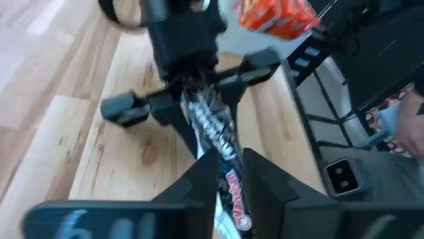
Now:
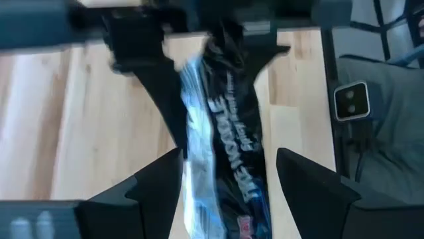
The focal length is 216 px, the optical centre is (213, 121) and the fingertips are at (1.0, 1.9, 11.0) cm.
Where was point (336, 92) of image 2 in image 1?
[326, 169]
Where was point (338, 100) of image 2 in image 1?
[331, 176]
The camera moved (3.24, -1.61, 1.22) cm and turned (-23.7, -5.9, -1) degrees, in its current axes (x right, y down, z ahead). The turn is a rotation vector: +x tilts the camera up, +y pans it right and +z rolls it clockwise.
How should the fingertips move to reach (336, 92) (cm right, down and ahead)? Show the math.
Same point in image 1: (326, 169)
Lens distortion: small
Corrected for the turn = (326, 169) rotated by (23.7, 5.9, 1) degrees = (355, 81)
Parallax in x = 355 - 336 = 19 px
Pixels from centre = 355 - 213 = 142 px
Depth = (focal length * move right - pixels from centre * move ahead) / parallax = (216 * 3.24 - 142 * 1.22) / 19 = (699.84 - 173.24) / 19 = 526.6 / 19 = 27.7 cm
Right of the camera = (x - centre x) * depth / focal length = (336 - 213) * 27.7 / 216 = 15.8 cm
Down from the camera = (y - centre y) * depth / focal length = (92 - 121) * 27.7 / 216 = -3.7 cm
Offset = (right, down, depth) - fingertips = (15.8, -3.7, 27.7) - (1.0, 1.9, 11.0) = (14.8, -5.6, 16.7) cm
Between the fingers? no
